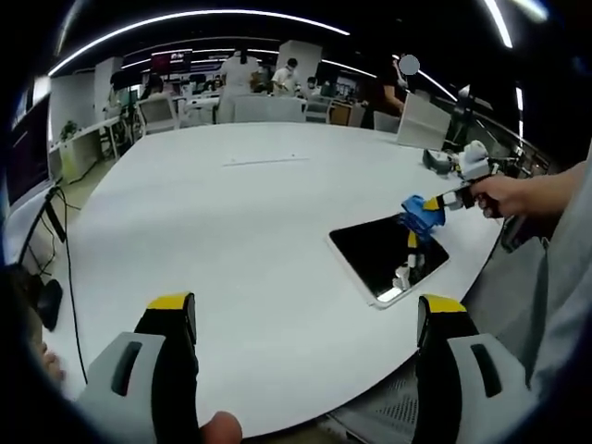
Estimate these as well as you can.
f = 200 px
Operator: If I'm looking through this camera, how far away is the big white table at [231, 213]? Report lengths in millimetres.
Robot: 376
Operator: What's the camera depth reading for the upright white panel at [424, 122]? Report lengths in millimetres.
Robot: 1055
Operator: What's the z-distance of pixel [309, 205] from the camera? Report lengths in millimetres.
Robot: 425
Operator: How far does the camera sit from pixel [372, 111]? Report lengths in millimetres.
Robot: 1499
